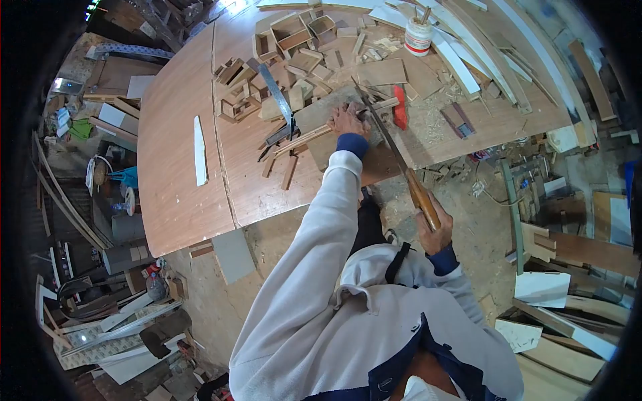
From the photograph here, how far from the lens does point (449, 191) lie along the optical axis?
1174 millimetres

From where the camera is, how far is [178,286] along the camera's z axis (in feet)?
5.862

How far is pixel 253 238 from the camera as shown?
4.971 ft

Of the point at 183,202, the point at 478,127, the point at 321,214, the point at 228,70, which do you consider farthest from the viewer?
the point at 183,202

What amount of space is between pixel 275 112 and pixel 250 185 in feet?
0.791

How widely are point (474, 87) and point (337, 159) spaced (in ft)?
1.551

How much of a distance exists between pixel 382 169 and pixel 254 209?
404 millimetres

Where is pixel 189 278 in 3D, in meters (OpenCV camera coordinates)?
(-1.602, 0.798, 1.800)

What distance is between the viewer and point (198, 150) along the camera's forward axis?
2.187ft

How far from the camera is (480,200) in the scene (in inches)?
44.77

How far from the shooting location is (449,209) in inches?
46.65

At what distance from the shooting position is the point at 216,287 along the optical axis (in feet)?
5.530

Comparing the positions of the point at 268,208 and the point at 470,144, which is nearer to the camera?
the point at 470,144

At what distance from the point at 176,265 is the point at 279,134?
2348mm

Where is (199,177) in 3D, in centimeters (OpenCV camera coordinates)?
(-50.8, -11.5, 66.6)

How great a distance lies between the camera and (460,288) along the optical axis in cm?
33.4

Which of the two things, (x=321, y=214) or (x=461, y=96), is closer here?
(x=321, y=214)

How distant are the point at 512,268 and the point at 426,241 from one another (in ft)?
4.918

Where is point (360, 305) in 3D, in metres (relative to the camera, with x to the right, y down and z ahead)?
(0.042, 0.147, 0.281)

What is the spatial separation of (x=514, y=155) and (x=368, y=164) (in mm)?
1337

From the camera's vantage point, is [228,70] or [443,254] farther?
[228,70]

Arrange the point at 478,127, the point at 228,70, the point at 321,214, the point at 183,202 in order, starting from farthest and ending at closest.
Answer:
the point at 183,202
the point at 228,70
the point at 478,127
the point at 321,214

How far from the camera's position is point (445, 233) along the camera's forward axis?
0.344 metres
